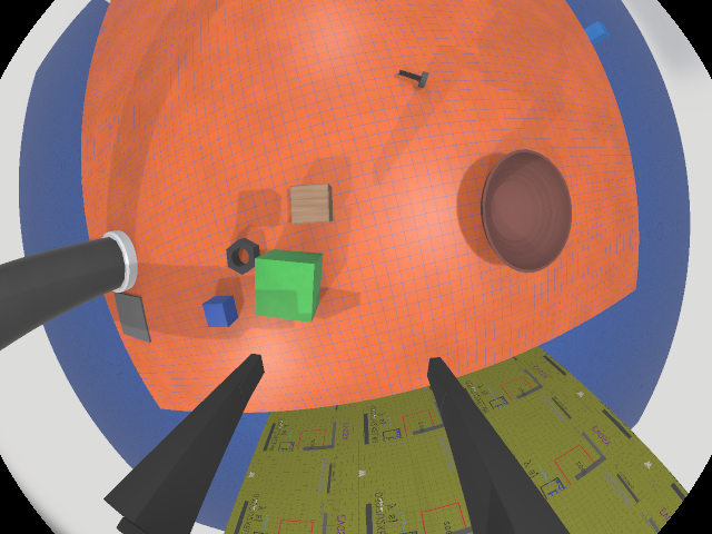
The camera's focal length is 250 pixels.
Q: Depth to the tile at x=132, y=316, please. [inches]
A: 10.6 in
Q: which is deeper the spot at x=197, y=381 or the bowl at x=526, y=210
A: the spot at x=197, y=381
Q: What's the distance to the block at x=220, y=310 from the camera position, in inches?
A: 9.4 in
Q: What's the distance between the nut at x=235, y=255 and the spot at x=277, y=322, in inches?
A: 3.5 in
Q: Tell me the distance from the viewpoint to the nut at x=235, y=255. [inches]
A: 9.6 in
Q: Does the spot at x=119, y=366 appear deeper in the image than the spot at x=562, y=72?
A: yes
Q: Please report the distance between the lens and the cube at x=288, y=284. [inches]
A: 8.1 in
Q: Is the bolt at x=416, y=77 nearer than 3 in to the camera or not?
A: no
